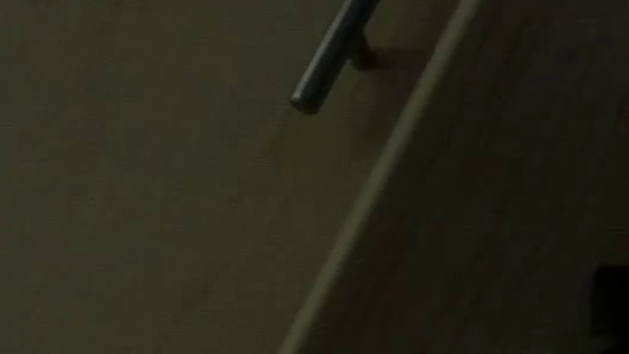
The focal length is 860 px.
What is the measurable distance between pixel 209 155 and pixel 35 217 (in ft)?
0.243

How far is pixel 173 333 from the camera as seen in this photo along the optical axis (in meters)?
0.339

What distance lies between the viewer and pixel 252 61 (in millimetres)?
373

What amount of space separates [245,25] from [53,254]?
12.0 cm

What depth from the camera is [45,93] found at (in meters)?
0.396

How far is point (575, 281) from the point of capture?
0.551 feet

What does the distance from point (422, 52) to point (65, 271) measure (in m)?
0.164

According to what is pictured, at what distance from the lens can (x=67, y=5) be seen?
41.0 centimetres

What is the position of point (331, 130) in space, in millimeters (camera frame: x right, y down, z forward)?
(8, -18, 349)

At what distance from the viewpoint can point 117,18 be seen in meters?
0.400

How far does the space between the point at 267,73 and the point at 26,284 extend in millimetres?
126

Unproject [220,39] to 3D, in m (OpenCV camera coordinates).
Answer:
(-0.037, -0.057, 0.381)

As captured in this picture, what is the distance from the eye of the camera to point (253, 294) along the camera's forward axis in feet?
1.097

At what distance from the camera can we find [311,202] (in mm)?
340

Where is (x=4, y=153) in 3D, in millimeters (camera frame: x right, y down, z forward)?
(-124, -8, 391)

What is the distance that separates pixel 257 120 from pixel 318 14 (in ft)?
0.172

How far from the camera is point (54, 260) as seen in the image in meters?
0.366

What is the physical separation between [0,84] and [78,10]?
0.148 feet
